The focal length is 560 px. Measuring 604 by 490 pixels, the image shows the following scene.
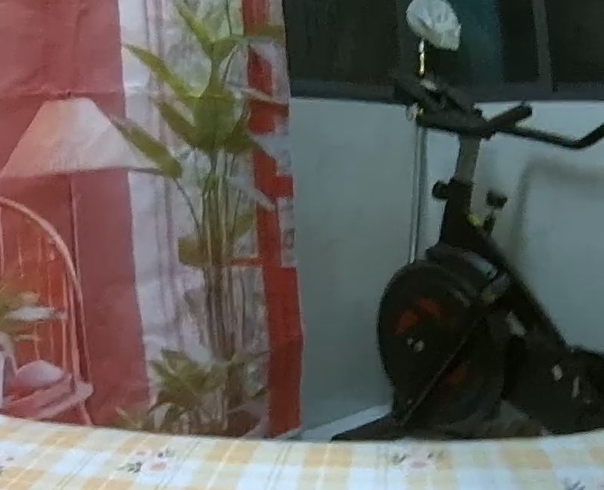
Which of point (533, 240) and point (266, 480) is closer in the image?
point (266, 480)

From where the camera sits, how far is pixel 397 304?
5.174 feet

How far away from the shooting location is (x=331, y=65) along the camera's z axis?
1783 mm

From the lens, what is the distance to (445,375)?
1440mm

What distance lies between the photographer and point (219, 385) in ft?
3.48

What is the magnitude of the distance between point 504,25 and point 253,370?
1.41 metres

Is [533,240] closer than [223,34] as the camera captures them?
No

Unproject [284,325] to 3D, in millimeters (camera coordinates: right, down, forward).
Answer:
(-36, 168, 1174)

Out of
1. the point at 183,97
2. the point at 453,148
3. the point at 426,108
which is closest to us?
the point at 183,97

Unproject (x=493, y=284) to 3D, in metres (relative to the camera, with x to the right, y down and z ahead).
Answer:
(0.455, 0.079, 1.292)

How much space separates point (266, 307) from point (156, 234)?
0.965 feet

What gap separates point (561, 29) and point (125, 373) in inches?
58.85

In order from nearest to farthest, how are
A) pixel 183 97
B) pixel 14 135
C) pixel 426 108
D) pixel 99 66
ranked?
pixel 14 135, pixel 99 66, pixel 183 97, pixel 426 108

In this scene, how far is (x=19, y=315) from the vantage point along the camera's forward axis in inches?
30.51

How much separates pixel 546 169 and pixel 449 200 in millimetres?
325

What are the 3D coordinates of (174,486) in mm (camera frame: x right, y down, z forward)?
(-121, 227, 491)

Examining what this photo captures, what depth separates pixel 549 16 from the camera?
1.50 m

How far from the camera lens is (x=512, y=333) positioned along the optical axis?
51.68 inches

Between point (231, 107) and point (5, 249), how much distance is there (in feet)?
1.63

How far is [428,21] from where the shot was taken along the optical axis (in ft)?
5.64

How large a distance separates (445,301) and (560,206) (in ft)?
1.40

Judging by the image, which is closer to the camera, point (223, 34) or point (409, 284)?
point (223, 34)

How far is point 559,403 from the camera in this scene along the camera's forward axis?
115.8 centimetres
